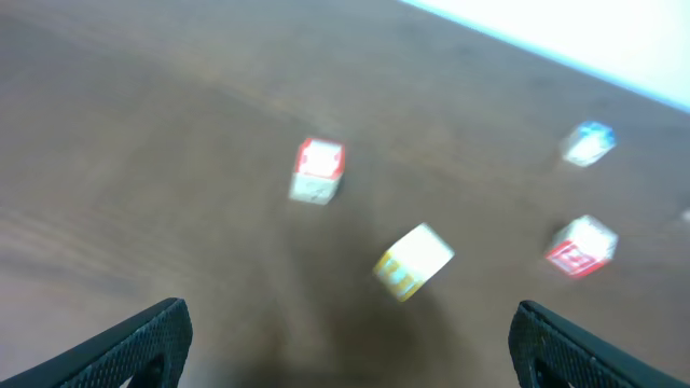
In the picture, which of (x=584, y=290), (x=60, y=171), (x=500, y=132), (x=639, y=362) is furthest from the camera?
(x=500, y=132)

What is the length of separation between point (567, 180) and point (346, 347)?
291mm

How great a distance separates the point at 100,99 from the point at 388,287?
25.9 cm

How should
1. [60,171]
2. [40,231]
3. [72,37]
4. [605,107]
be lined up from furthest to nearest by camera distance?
[605,107] → [72,37] → [60,171] → [40,231]

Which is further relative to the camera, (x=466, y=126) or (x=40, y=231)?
(x=466, y=126)

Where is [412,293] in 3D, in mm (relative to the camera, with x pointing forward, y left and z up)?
(231, -43, -65)

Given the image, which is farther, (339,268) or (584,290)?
(584,290)

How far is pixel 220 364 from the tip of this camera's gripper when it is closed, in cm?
12.3

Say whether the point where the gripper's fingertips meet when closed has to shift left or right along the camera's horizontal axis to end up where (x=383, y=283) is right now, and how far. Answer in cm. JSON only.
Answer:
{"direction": "right", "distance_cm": 2.5}

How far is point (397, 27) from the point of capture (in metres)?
0.468

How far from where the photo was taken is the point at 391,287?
23.4cm

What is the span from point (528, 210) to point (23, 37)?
1.492 ft

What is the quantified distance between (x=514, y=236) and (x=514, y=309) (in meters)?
0.067

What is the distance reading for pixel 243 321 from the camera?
0.651ft

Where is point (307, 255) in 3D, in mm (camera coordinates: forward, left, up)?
(233, 26, -41)

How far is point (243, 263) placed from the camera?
0.219 metres

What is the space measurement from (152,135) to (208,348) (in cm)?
16.4

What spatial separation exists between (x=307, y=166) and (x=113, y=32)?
241 mm

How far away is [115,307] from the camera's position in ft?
0.611

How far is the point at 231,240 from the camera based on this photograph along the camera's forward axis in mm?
226

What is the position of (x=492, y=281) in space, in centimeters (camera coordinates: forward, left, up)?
(25.7, -10.7, -6.4)

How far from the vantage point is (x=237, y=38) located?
36.1cm

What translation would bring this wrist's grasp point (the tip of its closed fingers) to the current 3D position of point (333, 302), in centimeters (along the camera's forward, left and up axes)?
(12.3, 0.8, -3.4)

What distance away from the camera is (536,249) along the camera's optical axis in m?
0.287

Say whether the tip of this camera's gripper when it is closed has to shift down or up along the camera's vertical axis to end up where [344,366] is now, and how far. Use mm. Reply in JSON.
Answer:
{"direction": "down", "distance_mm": 64}

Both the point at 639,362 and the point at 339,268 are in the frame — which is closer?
the point at 639,362

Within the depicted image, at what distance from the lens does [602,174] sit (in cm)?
37.8
